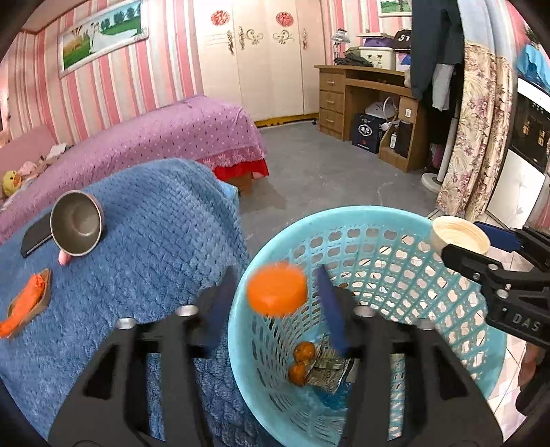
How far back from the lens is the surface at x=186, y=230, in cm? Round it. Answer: 22 cm
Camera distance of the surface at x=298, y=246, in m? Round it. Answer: 0.21 m
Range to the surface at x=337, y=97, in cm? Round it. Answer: 165 cm
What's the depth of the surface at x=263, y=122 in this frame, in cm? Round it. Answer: 231 cm
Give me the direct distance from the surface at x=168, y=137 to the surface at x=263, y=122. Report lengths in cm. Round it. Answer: 174 cm
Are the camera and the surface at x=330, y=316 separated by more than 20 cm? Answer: No
